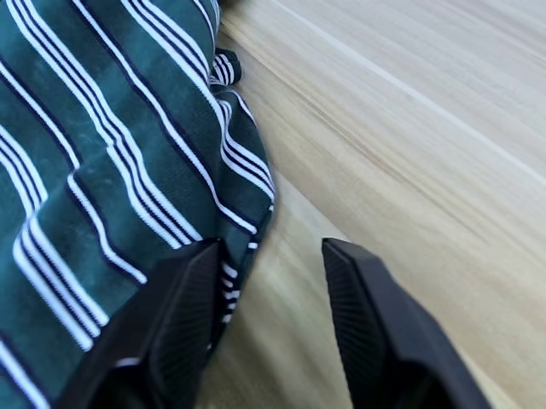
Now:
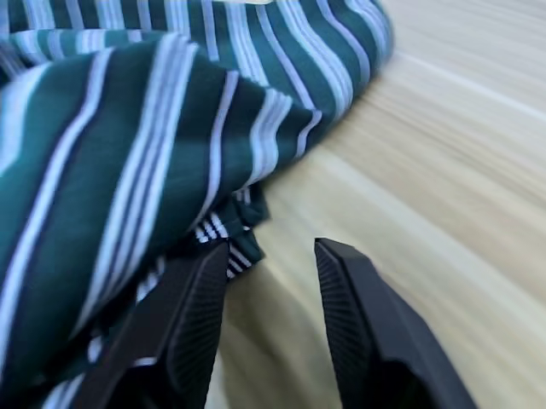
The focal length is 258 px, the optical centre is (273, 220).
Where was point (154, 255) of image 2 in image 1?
moved
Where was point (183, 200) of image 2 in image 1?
moved
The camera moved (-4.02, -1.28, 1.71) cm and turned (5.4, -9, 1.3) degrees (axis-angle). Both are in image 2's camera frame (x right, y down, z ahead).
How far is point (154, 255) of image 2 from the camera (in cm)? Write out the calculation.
Same point in image 1: it moved, so can't triangulate
Estimated depth ≈ 9.1 cm
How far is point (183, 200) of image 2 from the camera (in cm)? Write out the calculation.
Same point in image 1: it moved, so can't triangulate
Estimated depth ≈ 9.1 cm
